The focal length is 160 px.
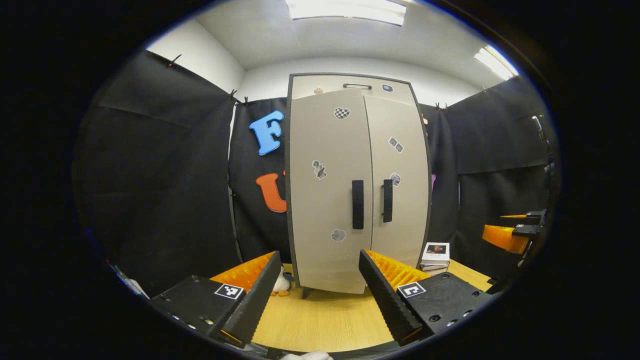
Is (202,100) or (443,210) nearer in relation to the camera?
(202,100)

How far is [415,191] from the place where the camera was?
1.537ft

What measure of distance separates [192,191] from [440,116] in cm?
186.7

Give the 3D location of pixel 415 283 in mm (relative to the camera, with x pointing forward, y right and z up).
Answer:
(66, 59, -71)

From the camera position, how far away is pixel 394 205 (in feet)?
1.51

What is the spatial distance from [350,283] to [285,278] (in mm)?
342

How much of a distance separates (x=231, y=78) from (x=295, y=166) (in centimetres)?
172.8

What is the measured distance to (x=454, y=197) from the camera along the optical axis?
93.8cm

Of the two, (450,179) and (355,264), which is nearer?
(355,264)

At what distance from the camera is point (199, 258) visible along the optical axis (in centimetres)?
64.7

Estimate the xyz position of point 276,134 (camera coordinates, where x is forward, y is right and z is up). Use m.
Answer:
(1.056, -0.305, 0.385)

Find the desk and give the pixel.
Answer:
(325, 315)

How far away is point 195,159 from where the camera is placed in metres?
0.71

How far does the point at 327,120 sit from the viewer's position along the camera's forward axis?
45.3 centimetres

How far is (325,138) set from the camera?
0.46m

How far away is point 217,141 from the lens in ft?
2.85

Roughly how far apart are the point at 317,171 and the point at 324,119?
0.18 m

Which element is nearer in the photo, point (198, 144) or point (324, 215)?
point (324, 215)
